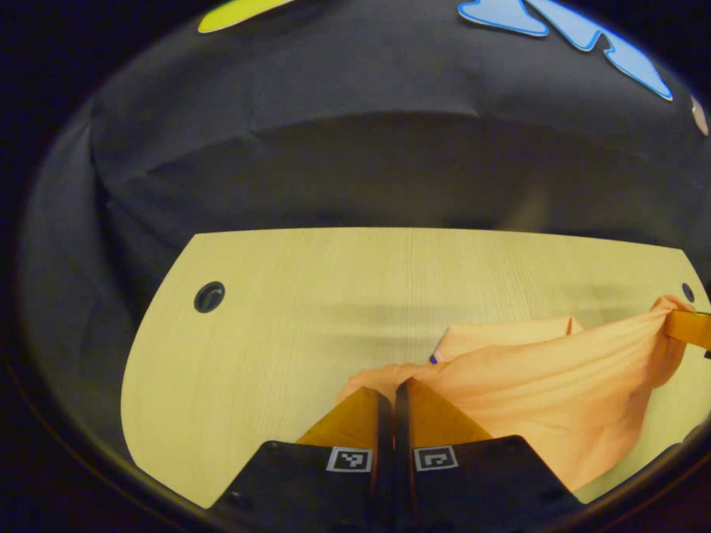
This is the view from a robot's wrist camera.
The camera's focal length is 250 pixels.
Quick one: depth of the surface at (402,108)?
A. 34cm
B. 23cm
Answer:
B
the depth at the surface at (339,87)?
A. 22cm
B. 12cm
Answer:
A
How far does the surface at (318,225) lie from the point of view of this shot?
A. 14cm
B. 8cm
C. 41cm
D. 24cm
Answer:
C
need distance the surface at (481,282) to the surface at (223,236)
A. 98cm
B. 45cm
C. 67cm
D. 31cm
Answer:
B
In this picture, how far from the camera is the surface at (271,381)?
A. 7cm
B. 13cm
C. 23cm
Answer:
C
